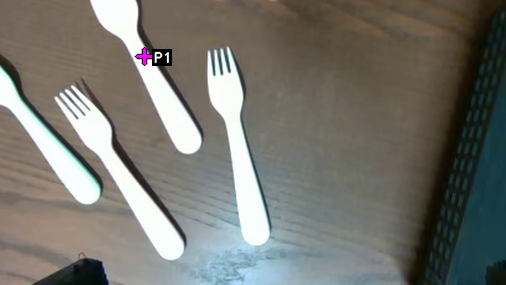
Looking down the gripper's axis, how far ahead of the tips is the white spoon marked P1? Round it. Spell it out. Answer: twenty-five centimetres
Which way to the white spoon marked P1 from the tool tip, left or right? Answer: left
